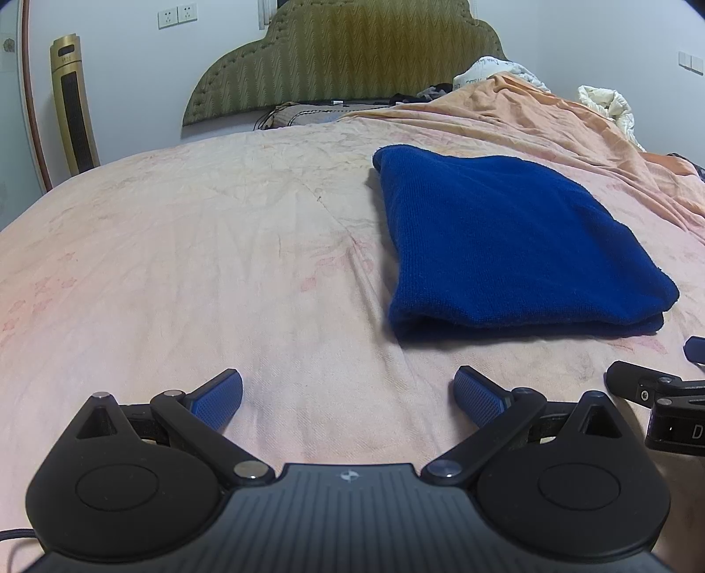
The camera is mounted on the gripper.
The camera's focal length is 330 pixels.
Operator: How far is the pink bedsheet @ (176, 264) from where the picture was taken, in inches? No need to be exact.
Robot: 9 in
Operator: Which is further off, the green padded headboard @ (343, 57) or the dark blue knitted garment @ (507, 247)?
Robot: The green padded headboard
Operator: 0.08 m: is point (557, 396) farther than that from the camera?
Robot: Yes
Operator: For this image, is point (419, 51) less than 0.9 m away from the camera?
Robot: No
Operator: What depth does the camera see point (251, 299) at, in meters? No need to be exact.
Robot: 0.19 m
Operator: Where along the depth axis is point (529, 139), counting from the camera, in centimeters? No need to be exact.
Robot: 48 cm
